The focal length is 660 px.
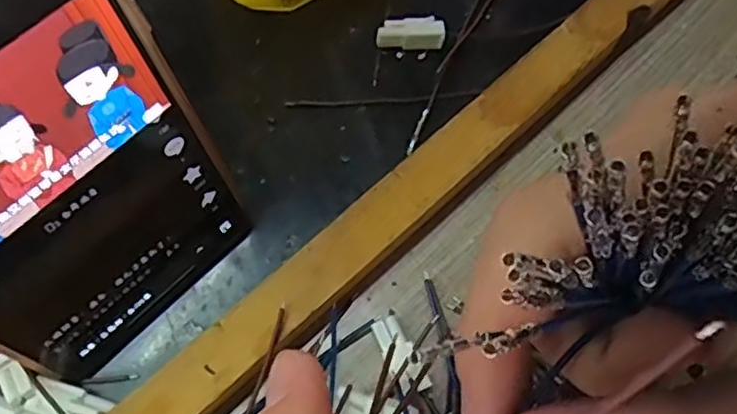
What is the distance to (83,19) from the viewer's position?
138 millimetres

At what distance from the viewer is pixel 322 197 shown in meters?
0.24

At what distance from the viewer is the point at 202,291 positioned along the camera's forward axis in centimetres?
22.4

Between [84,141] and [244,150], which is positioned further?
[244,150]

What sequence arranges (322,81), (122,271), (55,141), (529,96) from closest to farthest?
1. (55,141)
2. (122,271)
3. (529,96)
4. (322,81)

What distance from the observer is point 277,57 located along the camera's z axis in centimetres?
25.9

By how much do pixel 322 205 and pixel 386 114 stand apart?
44 mm

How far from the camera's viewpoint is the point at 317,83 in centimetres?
25.6

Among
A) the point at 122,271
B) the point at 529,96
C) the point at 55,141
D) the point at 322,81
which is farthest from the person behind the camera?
the point at 322,81

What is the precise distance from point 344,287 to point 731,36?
0.639 feet

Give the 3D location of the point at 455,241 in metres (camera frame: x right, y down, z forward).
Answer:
(0.030, 0.012, 0.231)

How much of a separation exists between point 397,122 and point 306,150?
36mm

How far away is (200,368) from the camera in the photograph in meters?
0.19

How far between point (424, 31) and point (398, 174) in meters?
0.07

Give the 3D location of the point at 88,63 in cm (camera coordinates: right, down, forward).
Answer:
(-6.1, -3.2, 14.6)

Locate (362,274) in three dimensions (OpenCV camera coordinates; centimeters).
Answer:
(-0.2, 2.1, 20.7)

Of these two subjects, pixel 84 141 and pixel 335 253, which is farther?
pixel 335 253

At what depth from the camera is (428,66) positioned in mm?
260

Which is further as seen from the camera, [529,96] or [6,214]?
[529,96]

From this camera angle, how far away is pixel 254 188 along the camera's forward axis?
0.24 meters

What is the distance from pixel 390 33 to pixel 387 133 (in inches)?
1.58

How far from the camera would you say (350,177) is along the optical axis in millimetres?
243

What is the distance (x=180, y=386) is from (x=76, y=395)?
0.04m
